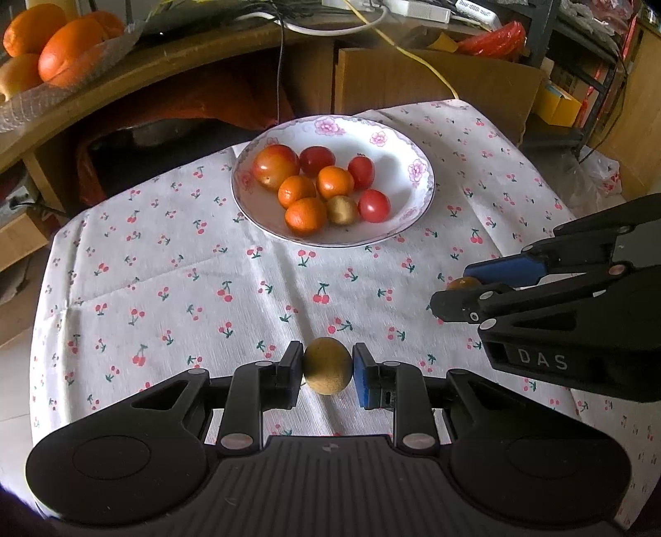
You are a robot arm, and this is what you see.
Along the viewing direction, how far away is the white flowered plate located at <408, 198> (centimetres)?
26.1 centimetres or so.
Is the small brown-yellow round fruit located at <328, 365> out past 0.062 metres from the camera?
yes
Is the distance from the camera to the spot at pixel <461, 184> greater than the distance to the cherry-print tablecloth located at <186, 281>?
yes
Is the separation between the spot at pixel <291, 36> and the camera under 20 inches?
yes
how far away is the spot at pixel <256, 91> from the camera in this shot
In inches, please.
Approximately 16.8 inches.
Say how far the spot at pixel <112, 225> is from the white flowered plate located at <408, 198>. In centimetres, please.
roughly 30.0 centimetres
